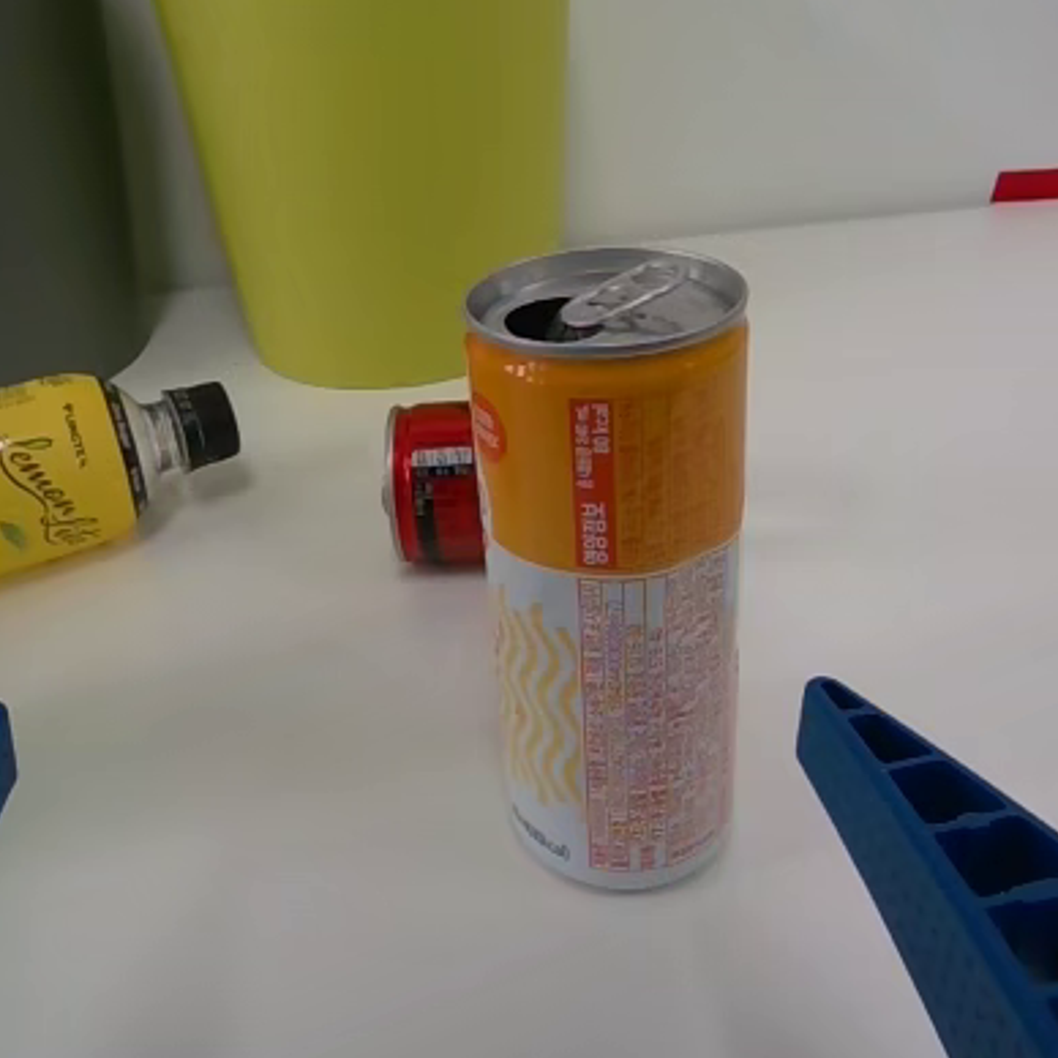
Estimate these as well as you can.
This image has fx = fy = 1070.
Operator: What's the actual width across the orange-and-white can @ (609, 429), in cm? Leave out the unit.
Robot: 4.8
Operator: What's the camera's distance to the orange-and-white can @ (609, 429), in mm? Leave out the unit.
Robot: 183
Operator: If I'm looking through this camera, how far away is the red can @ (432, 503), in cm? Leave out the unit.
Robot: 33.2
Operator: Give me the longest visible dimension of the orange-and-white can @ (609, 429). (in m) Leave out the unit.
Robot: 0.138
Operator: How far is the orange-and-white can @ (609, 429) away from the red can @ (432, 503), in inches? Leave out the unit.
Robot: 6.1
